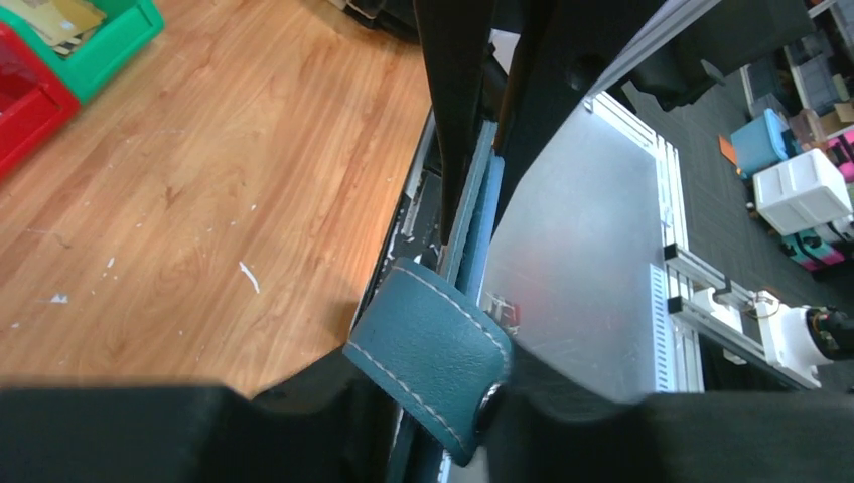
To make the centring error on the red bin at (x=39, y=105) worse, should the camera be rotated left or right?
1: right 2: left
1
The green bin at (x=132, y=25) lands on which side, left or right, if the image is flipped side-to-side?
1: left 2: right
2
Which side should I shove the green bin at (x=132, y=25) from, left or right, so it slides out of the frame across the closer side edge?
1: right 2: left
1
